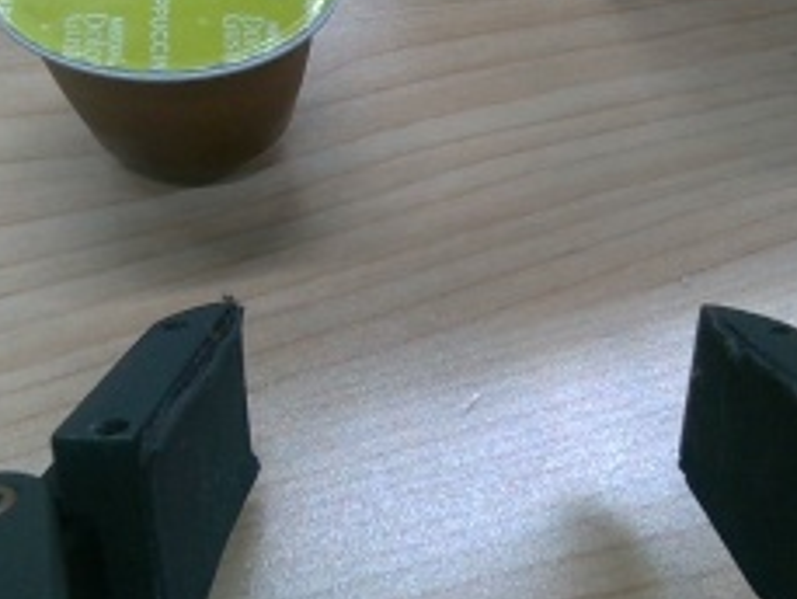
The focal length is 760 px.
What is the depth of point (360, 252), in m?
0.137
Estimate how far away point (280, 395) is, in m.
0.121
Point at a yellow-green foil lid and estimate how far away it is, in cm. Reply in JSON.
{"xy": [130, 12], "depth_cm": 10.9}
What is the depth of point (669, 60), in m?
0.176
